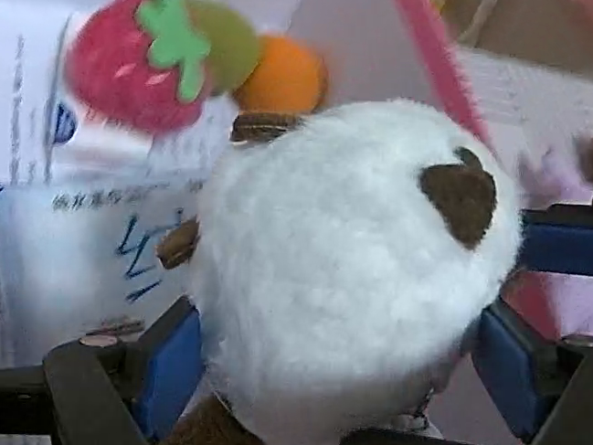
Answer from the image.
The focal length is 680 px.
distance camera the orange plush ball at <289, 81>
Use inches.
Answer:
12.6 in.
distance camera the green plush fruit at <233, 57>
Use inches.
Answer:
11.9 in.
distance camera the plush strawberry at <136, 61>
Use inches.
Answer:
9.9 in.
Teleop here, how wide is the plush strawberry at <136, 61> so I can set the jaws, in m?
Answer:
0.053 m.
